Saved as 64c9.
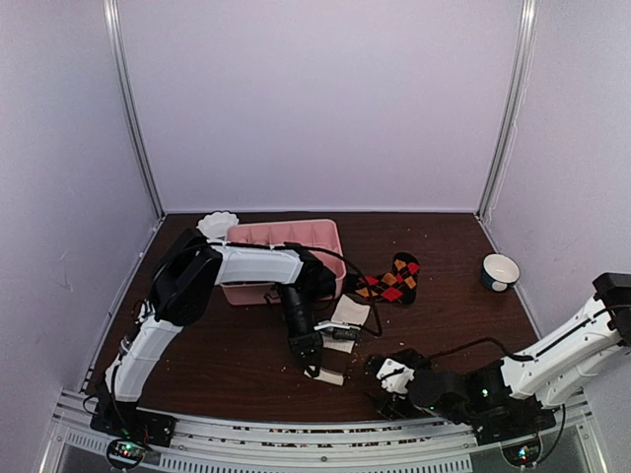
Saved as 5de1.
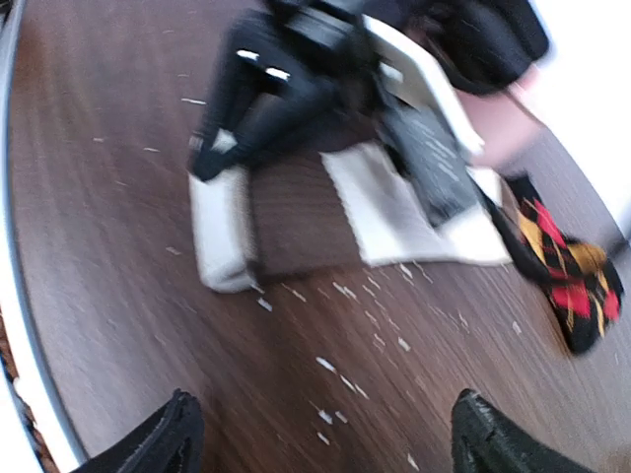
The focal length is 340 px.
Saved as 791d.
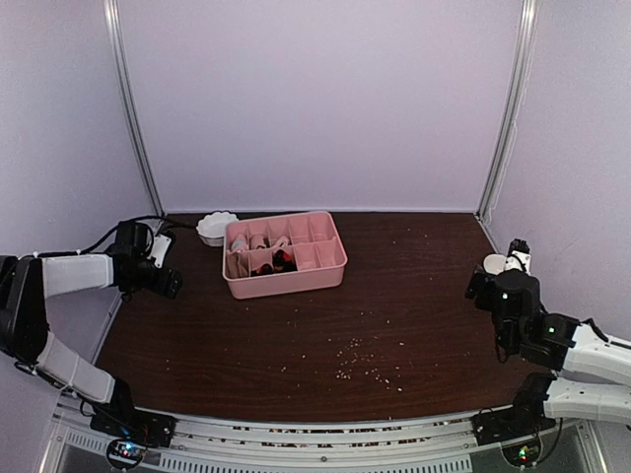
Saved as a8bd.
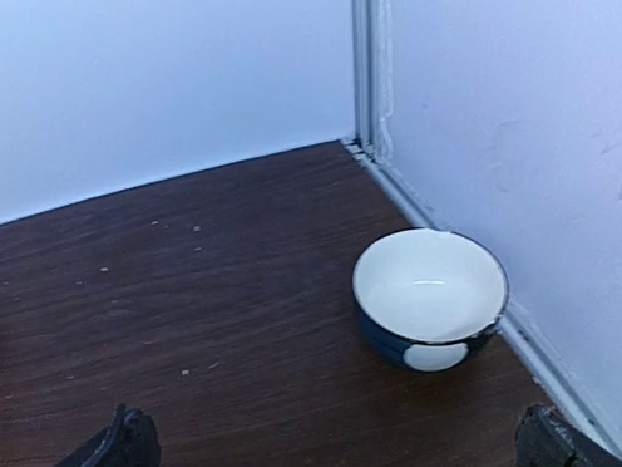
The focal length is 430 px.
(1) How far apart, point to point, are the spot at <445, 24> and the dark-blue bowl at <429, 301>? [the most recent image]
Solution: around 11.2 inches
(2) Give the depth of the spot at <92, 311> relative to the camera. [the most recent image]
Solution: around 14.7 inches
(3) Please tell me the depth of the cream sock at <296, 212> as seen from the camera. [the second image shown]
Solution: around 7.2 inches
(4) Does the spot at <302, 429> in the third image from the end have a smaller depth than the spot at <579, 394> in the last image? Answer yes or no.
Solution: yes
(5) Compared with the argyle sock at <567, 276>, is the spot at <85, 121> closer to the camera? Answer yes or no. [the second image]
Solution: yes
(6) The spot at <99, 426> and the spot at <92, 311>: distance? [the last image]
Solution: around 5.1 inches
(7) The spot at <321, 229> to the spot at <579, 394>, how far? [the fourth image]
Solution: around 11.8 inches
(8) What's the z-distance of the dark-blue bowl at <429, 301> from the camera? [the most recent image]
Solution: around 13.3 inches
